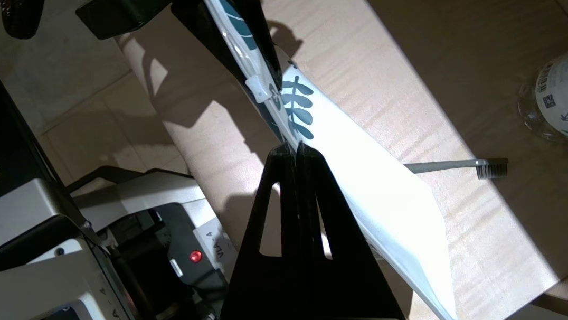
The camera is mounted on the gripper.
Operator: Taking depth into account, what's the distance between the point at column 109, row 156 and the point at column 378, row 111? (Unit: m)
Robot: 1.027 m
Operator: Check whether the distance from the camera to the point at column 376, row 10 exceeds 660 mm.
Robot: no
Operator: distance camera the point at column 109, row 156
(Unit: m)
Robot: 1.086 m
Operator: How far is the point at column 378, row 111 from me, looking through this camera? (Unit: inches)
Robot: 11.7 in
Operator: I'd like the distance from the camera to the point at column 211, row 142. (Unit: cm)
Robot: 28.2 cm
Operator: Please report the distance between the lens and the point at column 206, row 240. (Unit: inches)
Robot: 31.1 in
